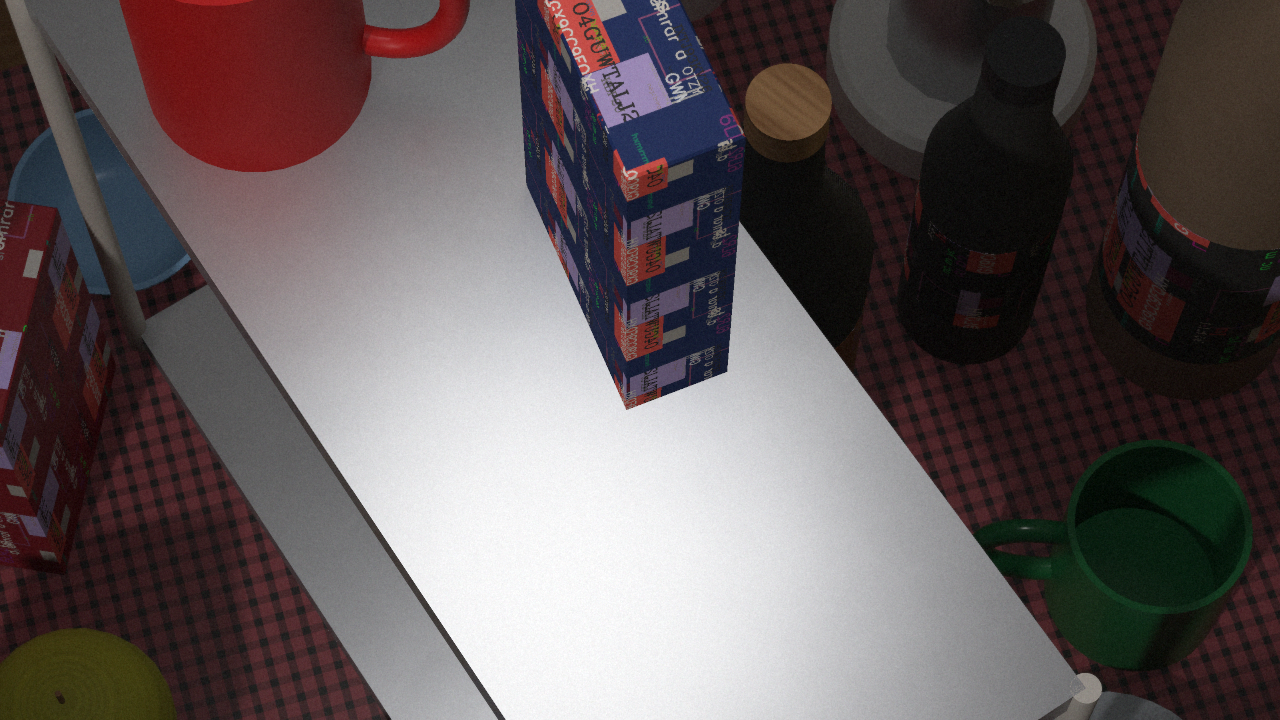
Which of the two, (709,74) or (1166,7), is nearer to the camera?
(709,74)

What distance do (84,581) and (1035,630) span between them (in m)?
0.493

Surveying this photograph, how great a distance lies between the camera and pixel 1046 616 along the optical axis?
1355mm

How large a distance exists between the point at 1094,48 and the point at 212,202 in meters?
0.495

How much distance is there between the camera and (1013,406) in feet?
4.567

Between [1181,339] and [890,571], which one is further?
[1181,339]

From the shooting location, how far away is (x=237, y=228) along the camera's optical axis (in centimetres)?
107.6

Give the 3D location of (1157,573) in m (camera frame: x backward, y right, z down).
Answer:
(-1.358, 0.219, 0.090)

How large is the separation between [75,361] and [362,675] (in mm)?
175

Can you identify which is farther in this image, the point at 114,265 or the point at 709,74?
the point at 114,265

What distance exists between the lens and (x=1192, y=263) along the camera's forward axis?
1.275 metres

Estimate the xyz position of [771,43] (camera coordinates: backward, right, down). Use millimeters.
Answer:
(-1461, 60, -144)

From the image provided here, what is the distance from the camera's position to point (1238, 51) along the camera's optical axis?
3.817ft

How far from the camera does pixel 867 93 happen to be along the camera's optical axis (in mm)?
1412

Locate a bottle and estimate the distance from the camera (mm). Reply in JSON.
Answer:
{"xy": [989, 203], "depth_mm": 1262}

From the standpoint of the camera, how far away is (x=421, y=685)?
1.325 metres

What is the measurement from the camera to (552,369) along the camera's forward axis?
3.467 feet

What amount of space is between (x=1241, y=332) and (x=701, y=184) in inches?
18.66

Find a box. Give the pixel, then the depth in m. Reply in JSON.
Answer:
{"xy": [635, 182], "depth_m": 0.896}
